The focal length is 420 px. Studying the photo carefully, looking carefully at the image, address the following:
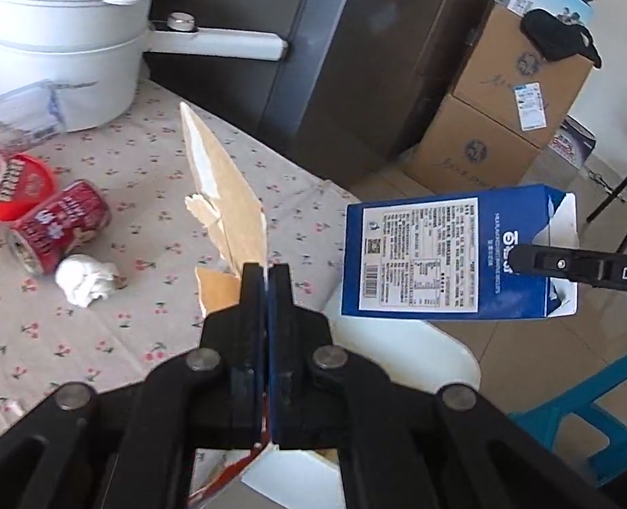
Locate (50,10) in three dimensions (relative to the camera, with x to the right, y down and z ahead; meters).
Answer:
(-0.240, -0.215, 0.276)

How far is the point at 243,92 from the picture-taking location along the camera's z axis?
0.67 meters

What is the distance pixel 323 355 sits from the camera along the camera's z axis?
85 mm

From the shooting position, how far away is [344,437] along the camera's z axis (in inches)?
2.80

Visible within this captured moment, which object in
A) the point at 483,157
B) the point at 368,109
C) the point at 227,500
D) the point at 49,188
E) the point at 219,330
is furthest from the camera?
the point at 483,157

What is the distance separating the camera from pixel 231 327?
9.5 cm

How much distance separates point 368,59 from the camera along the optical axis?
0.67m

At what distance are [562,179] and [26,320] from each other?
2.25 metres

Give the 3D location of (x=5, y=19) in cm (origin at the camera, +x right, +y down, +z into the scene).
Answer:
(-29.4, -21.2, 26.9)

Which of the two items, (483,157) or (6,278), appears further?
(483,157)

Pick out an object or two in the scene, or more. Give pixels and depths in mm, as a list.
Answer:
- blue carton [451, 251]: 267 mm
- crumpled tissue [86, 278]: 286 mm
- torn snack box [225, 180]: 146 mm
- white pot [59, 39]: 304 mm
- red can [59, 234]: 278 mm
- red lid [5, 186]: 290 mm

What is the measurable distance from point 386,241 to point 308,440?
0.23m

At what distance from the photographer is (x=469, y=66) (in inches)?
39.17

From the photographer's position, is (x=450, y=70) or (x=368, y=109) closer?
(x=368, y=109)

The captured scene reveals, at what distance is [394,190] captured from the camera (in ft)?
3.85

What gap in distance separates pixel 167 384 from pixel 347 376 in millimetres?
34

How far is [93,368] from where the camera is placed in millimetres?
267

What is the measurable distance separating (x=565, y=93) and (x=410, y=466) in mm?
1195
